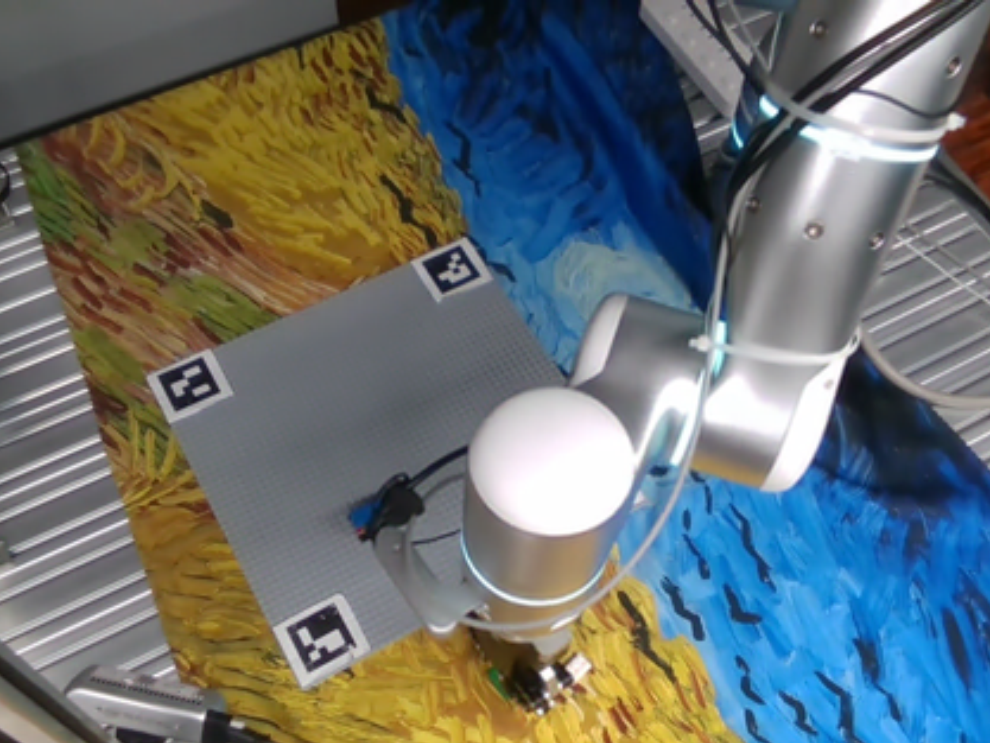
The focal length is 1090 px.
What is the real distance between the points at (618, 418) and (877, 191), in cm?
18.6
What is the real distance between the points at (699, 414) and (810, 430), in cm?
6.9
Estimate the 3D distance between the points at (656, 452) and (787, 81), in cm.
21.9
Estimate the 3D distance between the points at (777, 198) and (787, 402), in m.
0.128
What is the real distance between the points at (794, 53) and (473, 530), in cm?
32.5
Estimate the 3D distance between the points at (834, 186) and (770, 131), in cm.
4.8
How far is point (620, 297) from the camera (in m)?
0.709
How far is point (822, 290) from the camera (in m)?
0.625
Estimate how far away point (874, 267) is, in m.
0.627
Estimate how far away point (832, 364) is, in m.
0.657
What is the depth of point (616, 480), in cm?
58.3
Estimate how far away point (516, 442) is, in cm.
58.4
